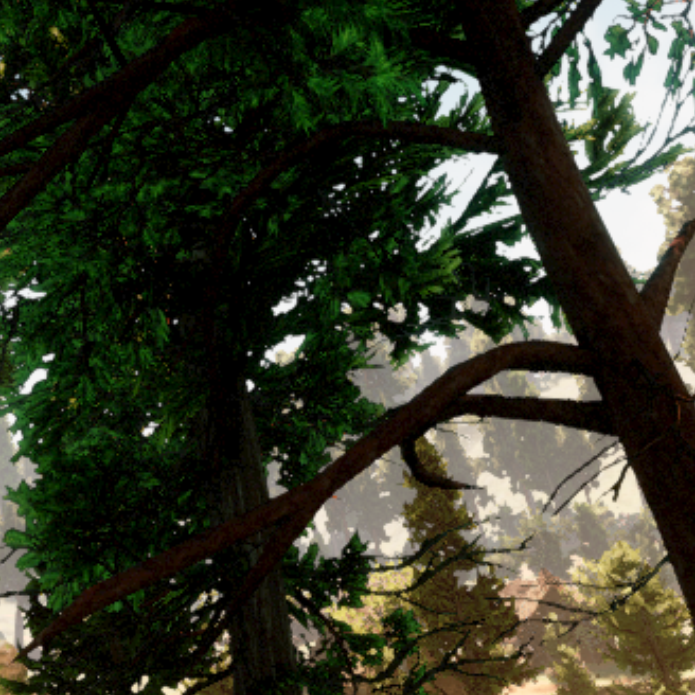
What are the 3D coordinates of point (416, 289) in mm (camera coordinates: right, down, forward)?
(1004, -962, 11531)

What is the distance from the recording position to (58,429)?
13.1 feet

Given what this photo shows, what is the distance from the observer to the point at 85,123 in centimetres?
248

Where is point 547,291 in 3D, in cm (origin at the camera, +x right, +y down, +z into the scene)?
(488, -145, 1869)

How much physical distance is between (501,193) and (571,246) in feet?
42.6

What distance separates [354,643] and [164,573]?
16443 millimetres

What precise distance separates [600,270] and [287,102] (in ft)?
7.48

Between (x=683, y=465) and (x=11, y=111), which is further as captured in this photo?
(x=683, y=465)

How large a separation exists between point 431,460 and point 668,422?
47.2 meters

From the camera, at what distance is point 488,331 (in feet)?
63.6

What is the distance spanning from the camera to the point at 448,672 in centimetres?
4944

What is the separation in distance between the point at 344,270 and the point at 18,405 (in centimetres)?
253

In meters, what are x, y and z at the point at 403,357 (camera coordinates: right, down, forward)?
(1.34, 0.25, 19.26)

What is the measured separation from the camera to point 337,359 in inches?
226

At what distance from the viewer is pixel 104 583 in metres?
2.61

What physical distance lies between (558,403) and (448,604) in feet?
165

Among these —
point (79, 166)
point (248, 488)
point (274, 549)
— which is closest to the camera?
point (274, 549)

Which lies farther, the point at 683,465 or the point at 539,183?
the point at 539,183

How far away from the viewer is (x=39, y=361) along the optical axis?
131 inches

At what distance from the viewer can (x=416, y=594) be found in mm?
49087

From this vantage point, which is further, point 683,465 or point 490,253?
point 490,253

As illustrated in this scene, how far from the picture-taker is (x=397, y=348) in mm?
18730

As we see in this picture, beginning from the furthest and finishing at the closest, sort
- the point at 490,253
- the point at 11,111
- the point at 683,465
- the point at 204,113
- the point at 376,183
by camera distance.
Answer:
1. the point at 490,253
2. the point at 376,183
3. the point at 683,465
4. the point at 11,111
5. the point at 204,113
